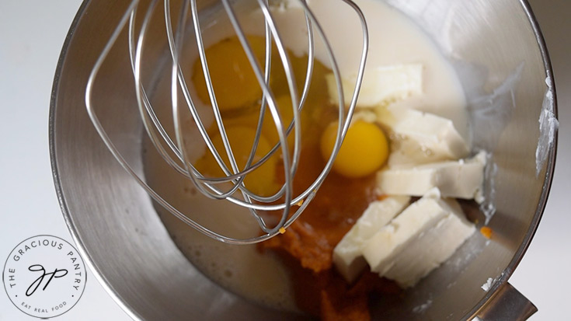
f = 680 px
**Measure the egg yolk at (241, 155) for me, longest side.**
3.7 cm

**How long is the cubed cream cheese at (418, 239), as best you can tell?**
4.7 cm

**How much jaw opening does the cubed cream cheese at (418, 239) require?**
2.9 cm

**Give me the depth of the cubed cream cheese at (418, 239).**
29.9 cm

